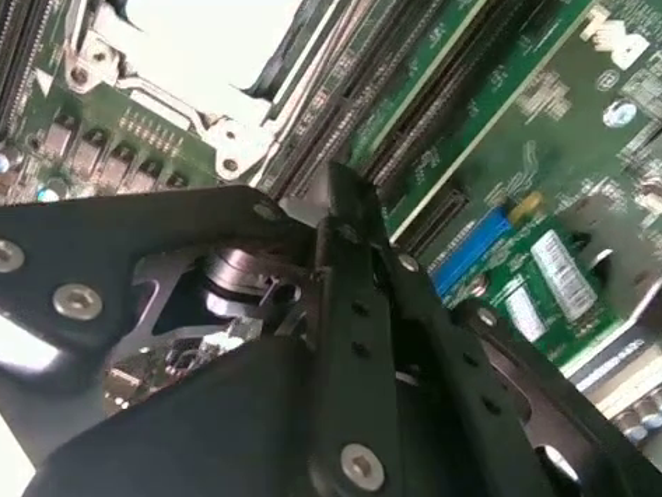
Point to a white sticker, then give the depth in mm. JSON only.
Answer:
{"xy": [561, 276], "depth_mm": 149}

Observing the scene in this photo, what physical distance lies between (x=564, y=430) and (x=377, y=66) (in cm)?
11.1

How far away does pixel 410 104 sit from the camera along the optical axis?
170 mm

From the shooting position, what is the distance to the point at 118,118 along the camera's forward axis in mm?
180

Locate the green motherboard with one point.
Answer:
(531,90)

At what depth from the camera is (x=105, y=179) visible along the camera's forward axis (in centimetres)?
18.9

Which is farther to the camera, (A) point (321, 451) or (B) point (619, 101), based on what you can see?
(B) point (619, 101)

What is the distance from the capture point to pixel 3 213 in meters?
0.080

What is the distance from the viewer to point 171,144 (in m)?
0.184

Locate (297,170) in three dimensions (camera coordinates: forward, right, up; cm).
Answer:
(18.5, -1.1, 2.6)

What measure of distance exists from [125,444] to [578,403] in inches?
3.40

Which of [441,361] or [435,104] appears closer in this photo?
[441,361]

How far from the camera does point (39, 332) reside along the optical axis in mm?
67

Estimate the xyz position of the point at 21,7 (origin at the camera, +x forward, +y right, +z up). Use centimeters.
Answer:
(16.0, -9.4, 7.3)

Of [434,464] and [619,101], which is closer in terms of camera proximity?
[434,464]

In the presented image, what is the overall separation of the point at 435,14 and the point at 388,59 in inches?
0.71

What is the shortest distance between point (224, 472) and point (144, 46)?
136 mm

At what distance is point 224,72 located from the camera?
0.164 metres

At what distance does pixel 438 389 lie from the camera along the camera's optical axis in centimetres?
9.3
